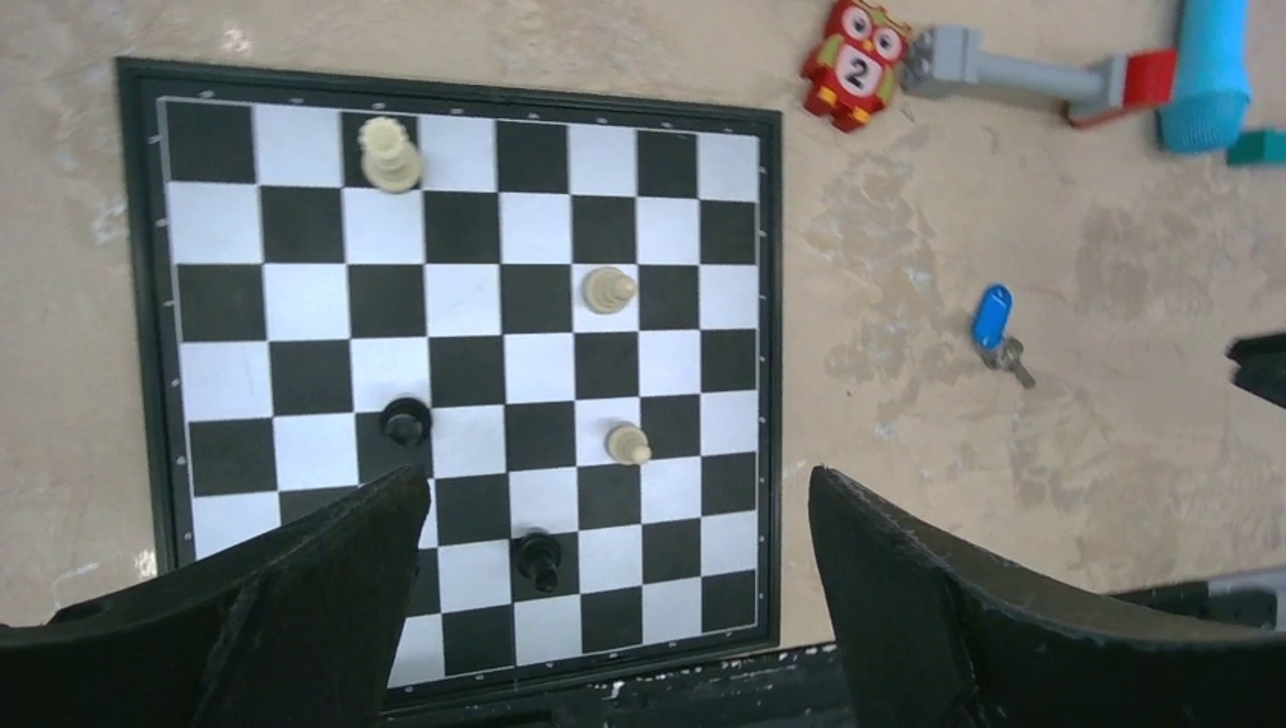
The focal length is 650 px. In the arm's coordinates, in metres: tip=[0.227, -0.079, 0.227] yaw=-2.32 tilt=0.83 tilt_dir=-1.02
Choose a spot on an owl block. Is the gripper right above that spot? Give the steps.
Owl block: pixel (850, 67)
Going straight down, the gripper lands at: (526, 396)
Error right in the image ~ 0.188 m
Error up in the image ~ 0.190 m
Image right, in the arm's axes = (cos(yaw), sin(yaw)) = (cos(-2.32), sin(-2.32)) = (-0.681, -0.732)
Image up, in the arm's axes = (-sin(yaw), cos(yaw)) = (0.732, -0.681)
Move = error right * image right + error up * image up = 0.188 * (-0.681, -0.732) + 0.190 * (0.732, -0.681) = (0.011, -0.267) m
New position = tip + move = (0.227, -0.079) + (0.011, -0.267) = (0.238, -0.346) m
Length of the move = sqrt(0.011**2 + (-0.267)**2) = 0.267 m
Lined up (within 0.02 m)? 0.267 >= 0.02, so no
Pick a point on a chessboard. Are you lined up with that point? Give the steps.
Chessboard: pixel (385, 329)
Going straight down, the gripper lands at: (526, 396)
Error right in the image ~ -0.067 m
Error up in the image ~ 0.033 m
Image right, in the arm's axes = (cos(yaw), sin(yaw)) = (cos(-2.32), sin(-2.32)) = (-0.681, -0.732)
Image up, in the arm's axes = (-sin(yaw), cos(yaw)) = (0.732, -0.681)
Move = error right * image right + error up * image up = -0.067 * (-0.681, -0.732) + 0.033 * (0.732, -0.681) = (0.070, 0.027) m
New position = tip + move = (0.227, -0.079) + (0.070, 0.027) = (0.297, -0.052) m
Length of the move = sqrt(0.070**2 + 0.027**2) = 0.075 m
Lined up (within 0.02 m)? 0.075 >= 0.02, so no
